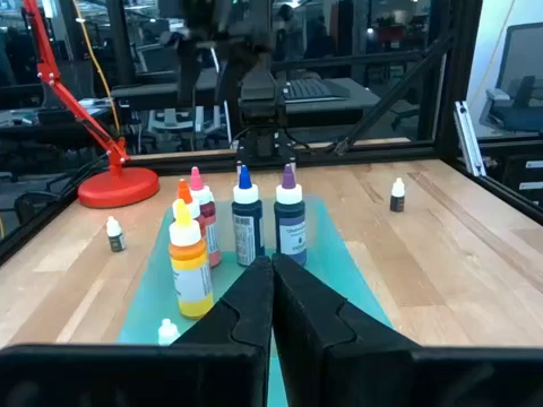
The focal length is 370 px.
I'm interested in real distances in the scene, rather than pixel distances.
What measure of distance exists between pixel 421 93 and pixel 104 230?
0.659 metres

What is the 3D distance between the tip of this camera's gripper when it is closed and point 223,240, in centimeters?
37.2

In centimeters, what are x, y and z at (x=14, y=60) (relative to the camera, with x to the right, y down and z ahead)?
(-200.6, -111.8, 267.3)

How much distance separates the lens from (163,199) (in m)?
0.632

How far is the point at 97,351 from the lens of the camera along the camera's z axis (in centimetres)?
3.3

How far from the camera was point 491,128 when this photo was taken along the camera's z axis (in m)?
2.478

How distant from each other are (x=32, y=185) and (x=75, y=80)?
813 millimetres

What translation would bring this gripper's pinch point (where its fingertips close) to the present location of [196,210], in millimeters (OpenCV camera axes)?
(-78, -13, 260)

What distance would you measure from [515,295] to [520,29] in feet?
8.399

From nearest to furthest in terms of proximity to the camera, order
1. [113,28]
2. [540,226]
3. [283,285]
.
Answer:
1. [283,285]
2. [540,226]
3. [113,28]

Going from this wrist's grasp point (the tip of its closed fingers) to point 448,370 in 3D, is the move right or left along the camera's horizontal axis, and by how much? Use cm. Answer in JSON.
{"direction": "right", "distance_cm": 1.6}

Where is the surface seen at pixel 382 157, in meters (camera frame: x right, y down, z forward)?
(0.219, -0.091, 0.751)

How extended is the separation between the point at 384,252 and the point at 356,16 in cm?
275.8

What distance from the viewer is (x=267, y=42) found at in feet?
1.545

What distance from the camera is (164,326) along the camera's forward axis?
313 mm

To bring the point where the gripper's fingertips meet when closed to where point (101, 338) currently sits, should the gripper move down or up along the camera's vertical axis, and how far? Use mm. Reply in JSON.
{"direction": "down", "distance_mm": 107}

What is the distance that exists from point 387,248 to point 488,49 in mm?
2481

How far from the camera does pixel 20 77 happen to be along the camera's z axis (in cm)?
270.6

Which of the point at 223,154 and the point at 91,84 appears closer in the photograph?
the point at 223,154

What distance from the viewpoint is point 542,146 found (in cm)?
76.0

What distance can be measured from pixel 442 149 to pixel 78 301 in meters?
0.687

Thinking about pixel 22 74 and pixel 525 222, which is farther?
pixel 22 74

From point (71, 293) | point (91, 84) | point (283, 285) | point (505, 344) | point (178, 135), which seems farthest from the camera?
point (178, 135)

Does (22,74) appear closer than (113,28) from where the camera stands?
No

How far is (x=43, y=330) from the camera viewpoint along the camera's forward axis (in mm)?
340

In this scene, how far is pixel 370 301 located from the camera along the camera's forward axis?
0.368 metres

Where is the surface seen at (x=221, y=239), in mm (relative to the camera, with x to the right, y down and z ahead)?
(-66, 46, 470)
